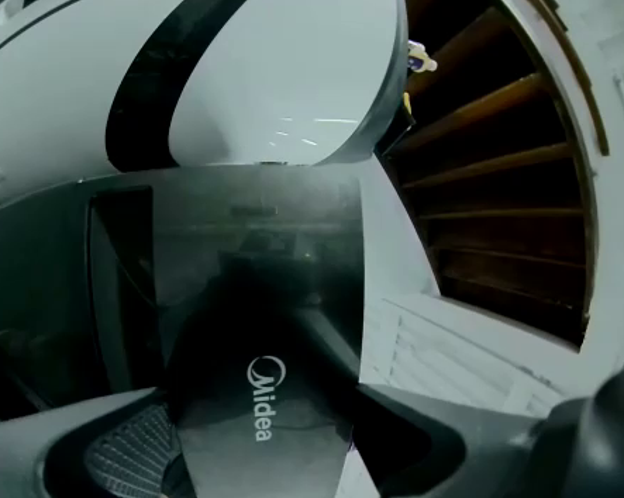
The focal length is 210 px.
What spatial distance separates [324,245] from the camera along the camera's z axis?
0.234ft

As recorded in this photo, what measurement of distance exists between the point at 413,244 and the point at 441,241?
0.24m

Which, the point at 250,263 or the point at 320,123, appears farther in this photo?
the point at 320,123

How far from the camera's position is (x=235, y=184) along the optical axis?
65 millimetres

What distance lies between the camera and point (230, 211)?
2.48 inches

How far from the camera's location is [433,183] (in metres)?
1.45

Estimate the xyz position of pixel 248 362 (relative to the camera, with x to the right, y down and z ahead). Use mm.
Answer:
(-19, 36, 59)

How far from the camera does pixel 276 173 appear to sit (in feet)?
0.23

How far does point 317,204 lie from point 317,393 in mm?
66

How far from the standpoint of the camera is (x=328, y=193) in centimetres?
7.5

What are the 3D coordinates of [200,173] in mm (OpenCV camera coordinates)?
(-34, -25, 61)

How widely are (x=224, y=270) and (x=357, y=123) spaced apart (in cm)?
34.3

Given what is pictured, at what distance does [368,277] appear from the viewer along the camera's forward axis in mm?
1740

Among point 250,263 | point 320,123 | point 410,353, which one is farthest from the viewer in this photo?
point 410,353

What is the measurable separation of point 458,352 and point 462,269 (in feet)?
2.69

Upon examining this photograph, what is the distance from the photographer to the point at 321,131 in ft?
1.08

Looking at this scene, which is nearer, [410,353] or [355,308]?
[355,308]

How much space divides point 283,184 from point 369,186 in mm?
1694

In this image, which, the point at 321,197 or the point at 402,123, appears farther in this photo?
the point at 402,123

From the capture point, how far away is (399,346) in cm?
255.5

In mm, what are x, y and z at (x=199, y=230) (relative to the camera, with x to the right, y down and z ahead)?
(-34, -7, 59)

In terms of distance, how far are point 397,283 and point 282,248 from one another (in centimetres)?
195.1

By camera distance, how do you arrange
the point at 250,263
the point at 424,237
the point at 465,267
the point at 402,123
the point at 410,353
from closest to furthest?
1. the point at 250,263
2. the point at 402,123
3. the point at 465,267
4. the point at 424,237
5. the point at 410,353
